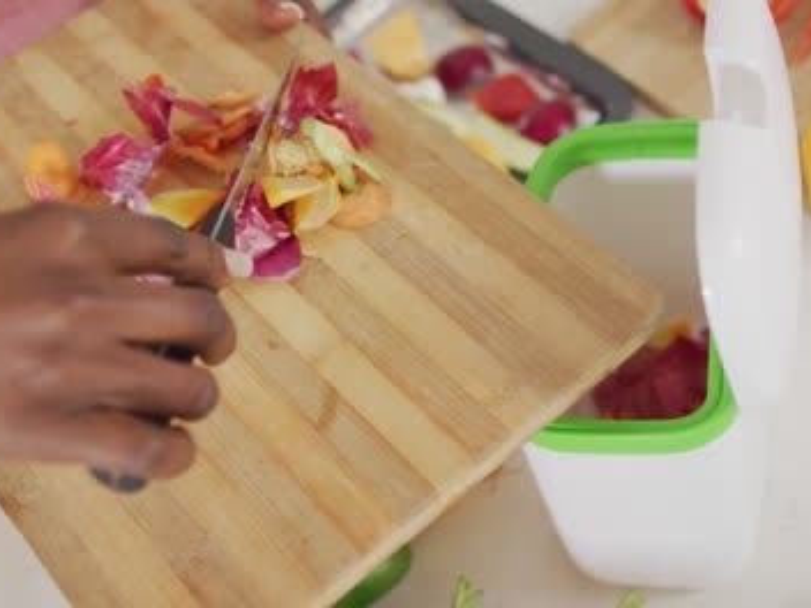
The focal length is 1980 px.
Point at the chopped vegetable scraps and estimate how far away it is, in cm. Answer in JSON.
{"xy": [217, 146], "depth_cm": 103.3}
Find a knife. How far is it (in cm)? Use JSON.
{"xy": [226, 238], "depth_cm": 95.5}
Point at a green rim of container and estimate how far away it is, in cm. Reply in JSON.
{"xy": [717, 381], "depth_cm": 95.5}
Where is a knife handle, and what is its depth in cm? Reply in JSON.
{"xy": [157, 420], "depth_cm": 77.9}
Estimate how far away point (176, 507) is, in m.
0.933
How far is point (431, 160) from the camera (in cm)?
102.2
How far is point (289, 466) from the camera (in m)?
0.935
